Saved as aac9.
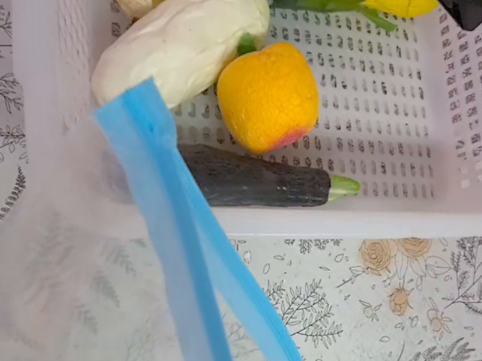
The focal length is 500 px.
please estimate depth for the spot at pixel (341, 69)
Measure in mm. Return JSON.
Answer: {"value_mm": 413}
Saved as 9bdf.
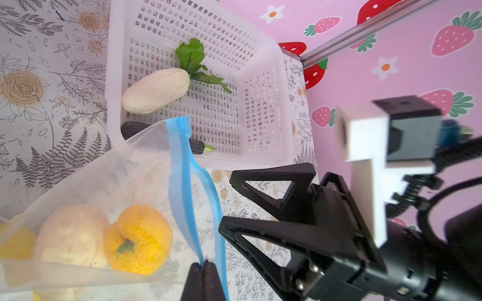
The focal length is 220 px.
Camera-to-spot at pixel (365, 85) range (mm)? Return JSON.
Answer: {"value_mm": 735}
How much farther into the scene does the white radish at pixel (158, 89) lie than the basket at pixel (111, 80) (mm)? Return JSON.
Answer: {"value_mm": 99}
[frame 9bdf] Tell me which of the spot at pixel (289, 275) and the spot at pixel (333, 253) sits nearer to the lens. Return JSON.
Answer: {"value": "spot at pixel (333, 253)"}
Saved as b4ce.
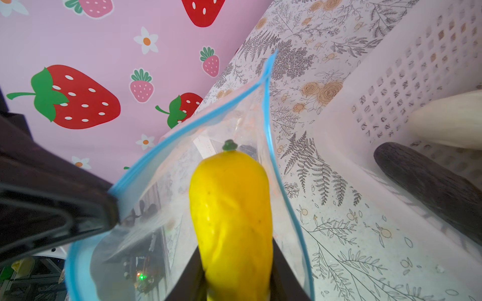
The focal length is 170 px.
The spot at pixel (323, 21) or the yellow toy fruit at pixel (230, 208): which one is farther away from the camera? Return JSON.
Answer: {"value": "spot at pixel (323, 21)"}
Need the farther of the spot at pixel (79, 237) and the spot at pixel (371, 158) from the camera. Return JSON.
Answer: {"value": "spot at pixel (371, 158)"}
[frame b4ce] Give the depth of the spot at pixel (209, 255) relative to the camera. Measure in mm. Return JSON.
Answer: {"value_mm": 67}
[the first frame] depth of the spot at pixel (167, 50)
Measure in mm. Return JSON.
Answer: {"value_mm": 307}
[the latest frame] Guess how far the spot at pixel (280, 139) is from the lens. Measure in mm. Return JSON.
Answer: {"value_mm": 318}
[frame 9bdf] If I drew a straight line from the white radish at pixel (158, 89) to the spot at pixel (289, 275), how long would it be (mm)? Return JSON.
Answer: {"value_mm": 284}
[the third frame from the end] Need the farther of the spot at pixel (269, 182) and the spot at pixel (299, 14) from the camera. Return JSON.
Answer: {"value": "spot at pixel (299, 14)"}
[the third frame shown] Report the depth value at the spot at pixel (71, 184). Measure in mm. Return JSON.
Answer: {"value_mm": 64}
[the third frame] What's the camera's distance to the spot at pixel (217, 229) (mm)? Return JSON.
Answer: {"value_mm": 66}
